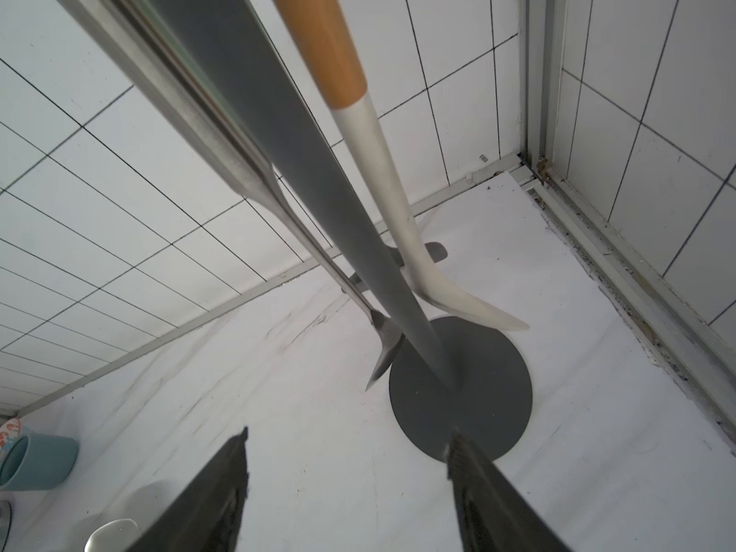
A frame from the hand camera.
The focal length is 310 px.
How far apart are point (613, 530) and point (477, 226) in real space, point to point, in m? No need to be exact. 0.29
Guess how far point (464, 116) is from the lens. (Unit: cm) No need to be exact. 40
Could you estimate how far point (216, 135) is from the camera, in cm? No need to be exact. 12
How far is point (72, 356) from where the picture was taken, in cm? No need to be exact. 57
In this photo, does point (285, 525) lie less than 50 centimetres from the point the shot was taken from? yes
